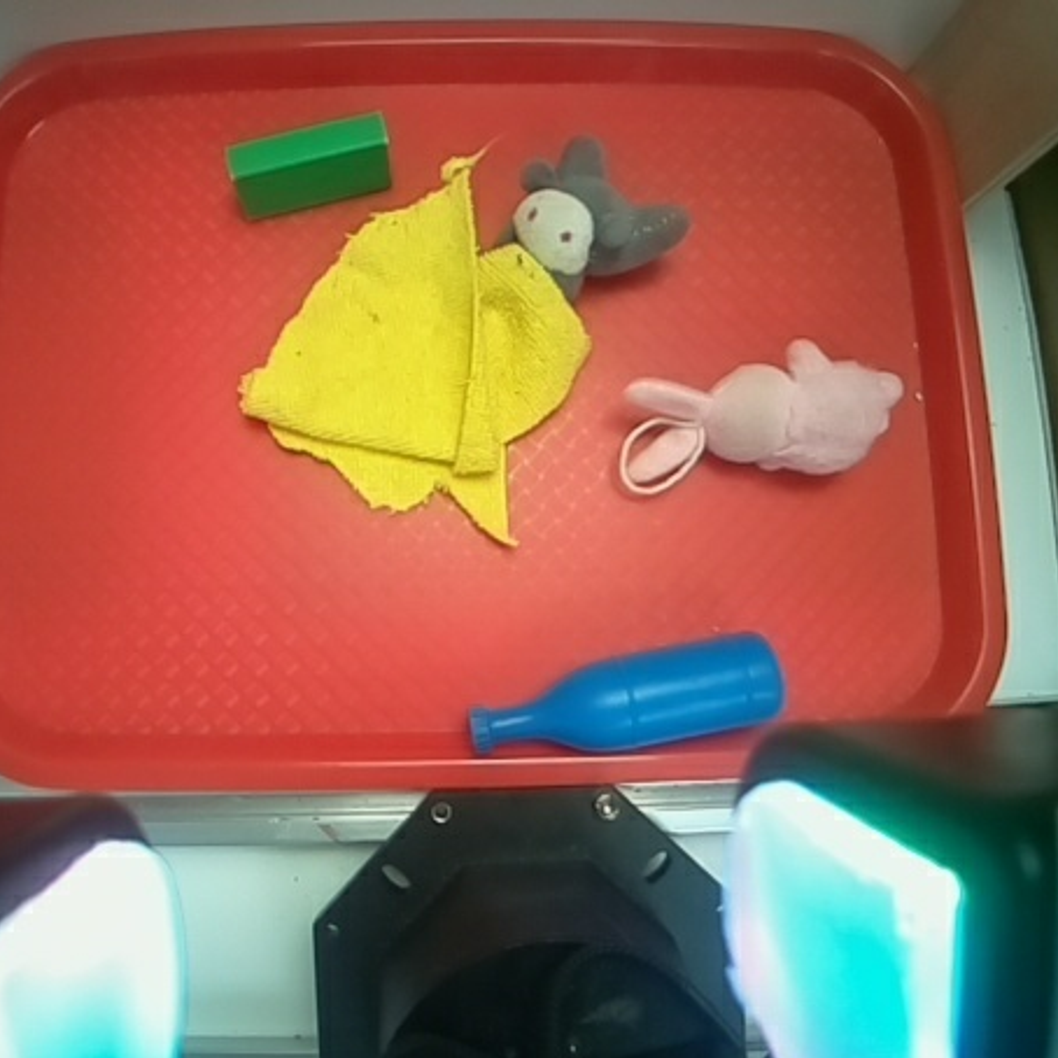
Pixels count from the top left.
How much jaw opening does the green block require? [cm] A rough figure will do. 3
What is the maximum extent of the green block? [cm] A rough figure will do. 6
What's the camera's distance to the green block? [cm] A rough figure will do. 29
